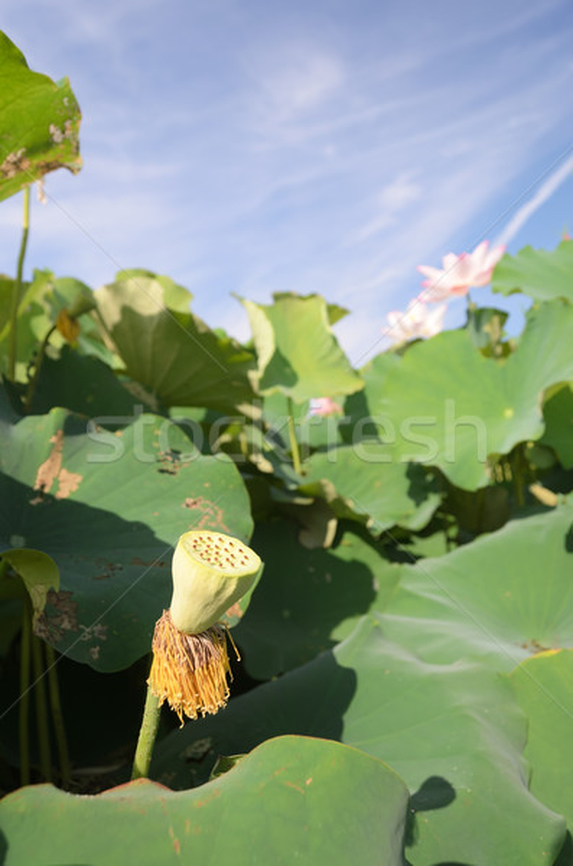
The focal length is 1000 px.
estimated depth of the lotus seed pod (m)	0.72
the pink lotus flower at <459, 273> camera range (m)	2.10
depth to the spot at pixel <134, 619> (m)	1.08
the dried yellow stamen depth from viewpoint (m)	0.77
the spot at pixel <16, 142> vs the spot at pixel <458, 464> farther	spot at pixel <458, 464>
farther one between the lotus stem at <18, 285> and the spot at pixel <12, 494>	lotus stem at <18, 285>
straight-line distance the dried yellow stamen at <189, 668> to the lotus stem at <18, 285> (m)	0.82
